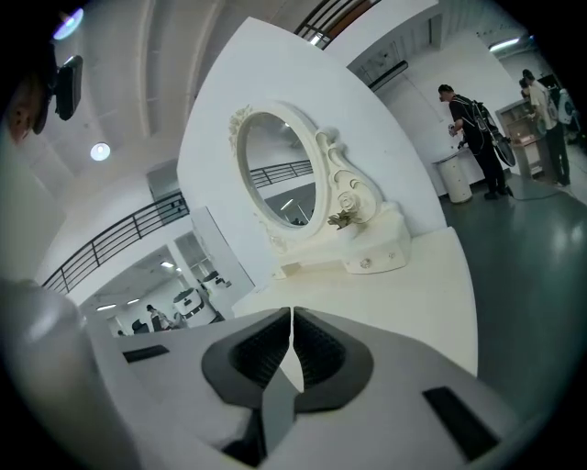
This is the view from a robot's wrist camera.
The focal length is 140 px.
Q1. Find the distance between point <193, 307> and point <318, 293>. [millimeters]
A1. ~3063 mm.

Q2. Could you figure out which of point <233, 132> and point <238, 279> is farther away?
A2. Point <238, 279>.

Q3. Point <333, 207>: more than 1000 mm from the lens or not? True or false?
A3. False.

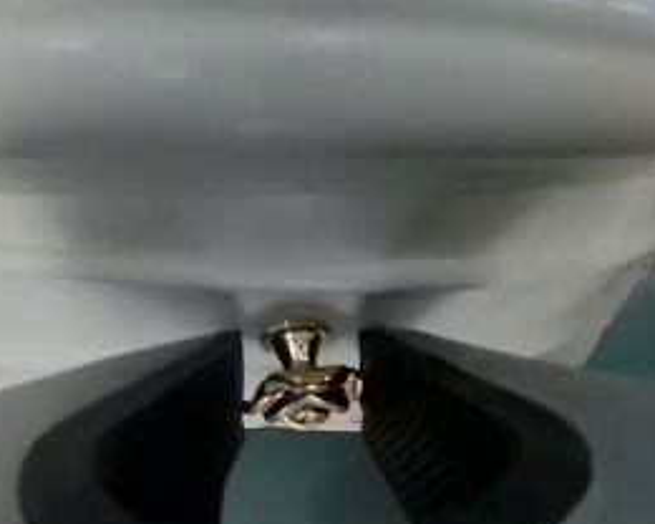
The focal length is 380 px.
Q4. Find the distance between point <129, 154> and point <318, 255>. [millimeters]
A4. ~44 mm.

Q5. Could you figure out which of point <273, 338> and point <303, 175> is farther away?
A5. Point <273, 338>.

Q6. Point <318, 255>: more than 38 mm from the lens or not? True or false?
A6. True.

